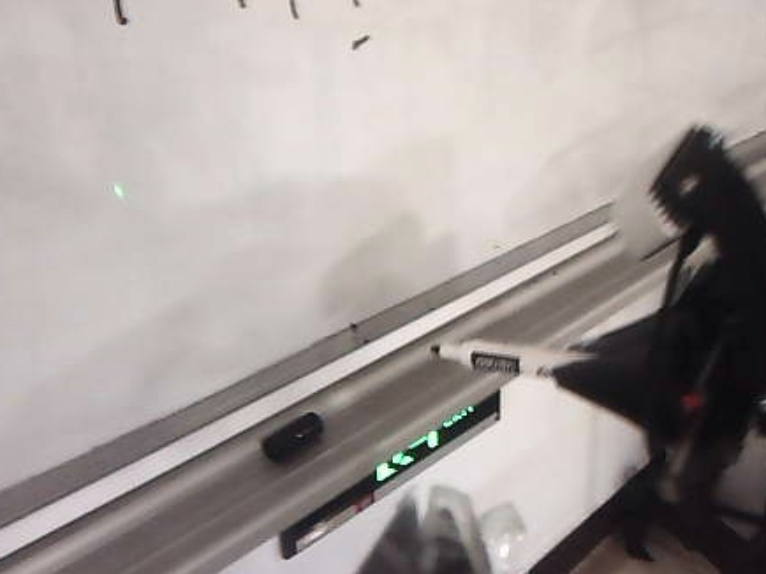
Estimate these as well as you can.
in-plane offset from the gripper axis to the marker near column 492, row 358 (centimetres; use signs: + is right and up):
(0.4, -18.1)
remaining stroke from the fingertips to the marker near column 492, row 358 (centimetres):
25.2
